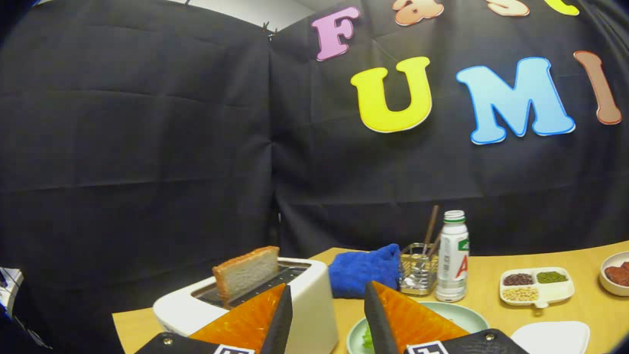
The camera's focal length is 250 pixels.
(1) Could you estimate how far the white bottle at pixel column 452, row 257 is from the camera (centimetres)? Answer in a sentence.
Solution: That's 37.1 cm.
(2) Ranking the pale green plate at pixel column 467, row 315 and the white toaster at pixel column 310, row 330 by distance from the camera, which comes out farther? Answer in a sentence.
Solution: The pale green plate is the more distant one.
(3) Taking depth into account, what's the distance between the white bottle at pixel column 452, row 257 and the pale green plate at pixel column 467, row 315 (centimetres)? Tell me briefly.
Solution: Straight line: 12.7 cm.
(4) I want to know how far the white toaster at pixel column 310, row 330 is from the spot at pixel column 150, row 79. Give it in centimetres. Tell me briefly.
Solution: Looks like 111.5 cm.
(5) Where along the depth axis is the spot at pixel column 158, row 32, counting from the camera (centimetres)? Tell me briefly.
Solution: About 78.9 cm from the camera.
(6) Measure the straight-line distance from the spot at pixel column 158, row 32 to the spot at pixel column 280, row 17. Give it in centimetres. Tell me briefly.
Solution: Around 133.4 cm, point to point.
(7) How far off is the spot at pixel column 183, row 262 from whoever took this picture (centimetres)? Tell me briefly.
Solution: 87.6 cm from the camera.
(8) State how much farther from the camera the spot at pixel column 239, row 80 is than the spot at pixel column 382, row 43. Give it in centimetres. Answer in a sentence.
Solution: I'd say 26.0 cm.
